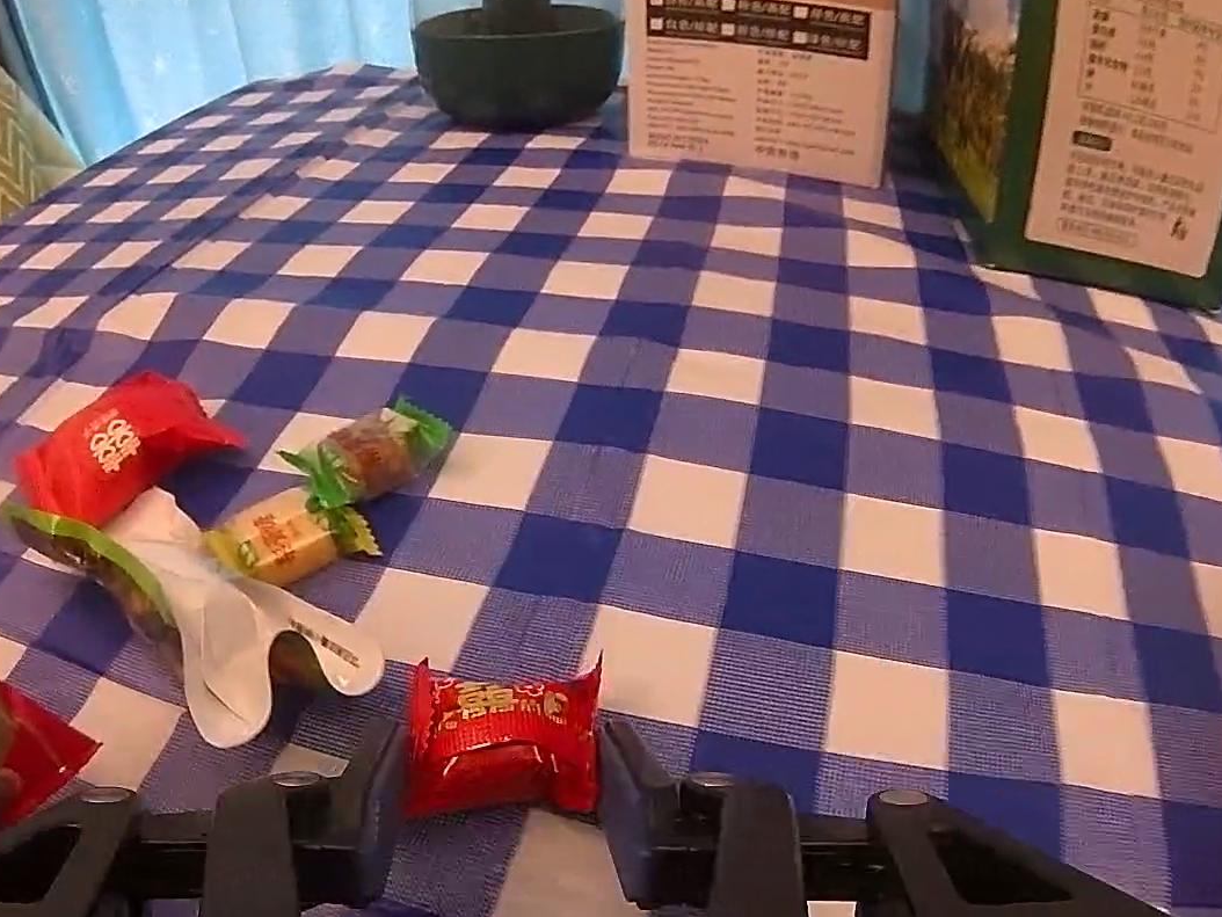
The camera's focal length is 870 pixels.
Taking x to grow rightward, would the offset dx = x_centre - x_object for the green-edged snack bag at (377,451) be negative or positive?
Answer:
Positive.
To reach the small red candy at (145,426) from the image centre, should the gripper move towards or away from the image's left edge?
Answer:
Towards.
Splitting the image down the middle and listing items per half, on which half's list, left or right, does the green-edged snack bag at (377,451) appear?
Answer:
Left.
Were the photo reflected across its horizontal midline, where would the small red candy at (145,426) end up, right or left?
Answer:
Left.
